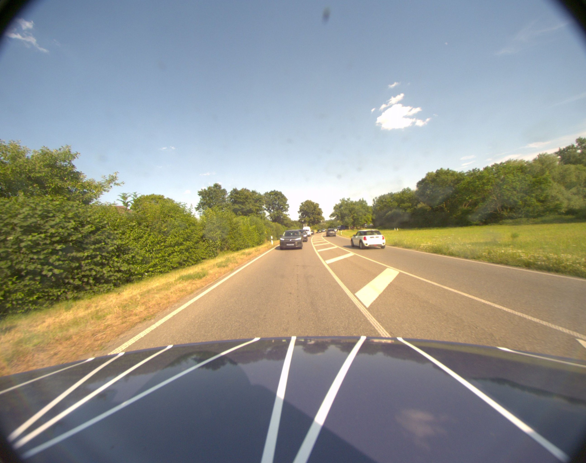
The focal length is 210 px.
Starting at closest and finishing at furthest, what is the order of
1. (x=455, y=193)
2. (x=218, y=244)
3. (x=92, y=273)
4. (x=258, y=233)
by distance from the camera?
(x=92, y=273) < (x=218, y=244) < (x=258, y=233) < (x=455, y=193)

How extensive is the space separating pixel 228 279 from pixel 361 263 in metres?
6.02

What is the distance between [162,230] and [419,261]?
1166cm

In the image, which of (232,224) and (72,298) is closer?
(72,298)

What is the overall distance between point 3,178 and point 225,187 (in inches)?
2388

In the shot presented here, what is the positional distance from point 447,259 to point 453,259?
250mm

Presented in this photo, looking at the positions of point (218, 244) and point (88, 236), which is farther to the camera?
point (218, 244)

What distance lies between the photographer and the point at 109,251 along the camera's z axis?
628 centimetres

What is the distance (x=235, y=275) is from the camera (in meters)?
8.13

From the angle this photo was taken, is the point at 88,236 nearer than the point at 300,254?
Yes

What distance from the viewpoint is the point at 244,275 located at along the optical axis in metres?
7.96

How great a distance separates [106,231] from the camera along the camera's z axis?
659cm

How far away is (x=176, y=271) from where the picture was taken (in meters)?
9.55

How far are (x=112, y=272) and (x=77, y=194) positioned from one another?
15.8ft

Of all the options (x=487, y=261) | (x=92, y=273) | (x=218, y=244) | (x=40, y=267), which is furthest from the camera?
(x=218, y=244)

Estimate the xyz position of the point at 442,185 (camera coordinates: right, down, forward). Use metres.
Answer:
(43.50, -14.02, 60.22)

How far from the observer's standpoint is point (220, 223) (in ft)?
51.0

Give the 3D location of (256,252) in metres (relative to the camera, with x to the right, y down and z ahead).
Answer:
(-2.86, 1.43, 15.62)

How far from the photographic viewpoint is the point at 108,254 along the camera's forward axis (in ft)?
19.5

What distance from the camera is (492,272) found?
23.1 ft

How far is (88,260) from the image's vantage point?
543 centimetres

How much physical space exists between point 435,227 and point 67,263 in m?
67.8

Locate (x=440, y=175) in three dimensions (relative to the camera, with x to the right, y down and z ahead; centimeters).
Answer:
(4740, -1866, 6647)
